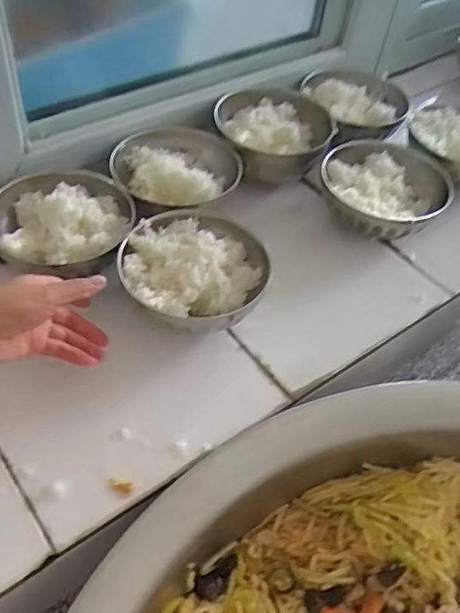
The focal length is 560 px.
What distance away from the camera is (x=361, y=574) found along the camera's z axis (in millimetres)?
508

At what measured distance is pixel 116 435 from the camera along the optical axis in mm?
496

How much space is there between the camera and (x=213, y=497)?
472 millimetres

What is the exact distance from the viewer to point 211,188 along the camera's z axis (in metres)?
0.677

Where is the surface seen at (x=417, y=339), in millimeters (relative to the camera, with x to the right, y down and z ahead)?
(218, 39, 663)

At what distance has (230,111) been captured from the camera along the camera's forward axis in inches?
31.01

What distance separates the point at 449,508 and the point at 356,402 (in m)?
0.132

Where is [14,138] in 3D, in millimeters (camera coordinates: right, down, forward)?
(-356, -277, 927)

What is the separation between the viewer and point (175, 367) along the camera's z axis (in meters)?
0.549

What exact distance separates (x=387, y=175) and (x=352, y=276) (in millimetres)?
141

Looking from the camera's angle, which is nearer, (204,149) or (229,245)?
(229,245)

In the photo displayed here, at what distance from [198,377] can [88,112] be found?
0.356 metres

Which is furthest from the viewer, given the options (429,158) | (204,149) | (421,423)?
(429,158)

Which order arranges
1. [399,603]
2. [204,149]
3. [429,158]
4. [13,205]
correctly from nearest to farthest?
[399,603] → [13,205] → [204,149] → [429,158]

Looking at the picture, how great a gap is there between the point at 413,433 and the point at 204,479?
219mm

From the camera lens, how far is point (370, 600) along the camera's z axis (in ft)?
1.594

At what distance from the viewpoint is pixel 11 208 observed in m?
0.628

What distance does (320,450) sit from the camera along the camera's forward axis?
1.727 feet

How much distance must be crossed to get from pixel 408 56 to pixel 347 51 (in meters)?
0.195

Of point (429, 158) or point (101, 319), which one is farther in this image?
point (429, 158)

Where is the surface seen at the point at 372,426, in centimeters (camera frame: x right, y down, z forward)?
(13.9, 11.8, 55.0)

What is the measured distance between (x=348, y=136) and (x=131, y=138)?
289 mm
